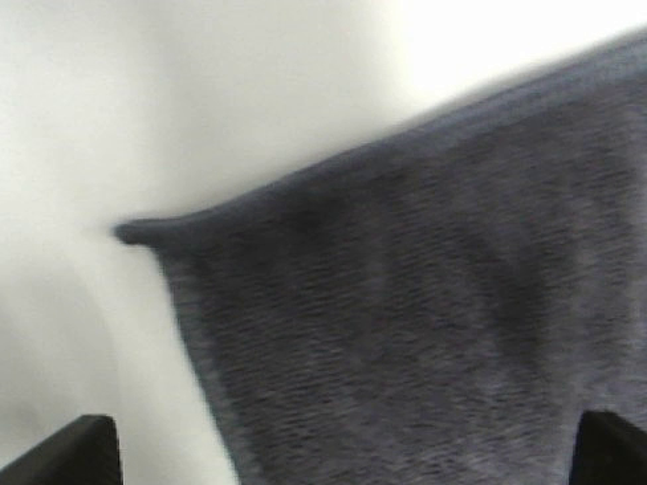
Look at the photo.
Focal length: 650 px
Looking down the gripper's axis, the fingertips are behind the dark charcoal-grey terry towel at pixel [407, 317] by 3 centimeters.
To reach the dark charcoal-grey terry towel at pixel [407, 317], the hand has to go right.
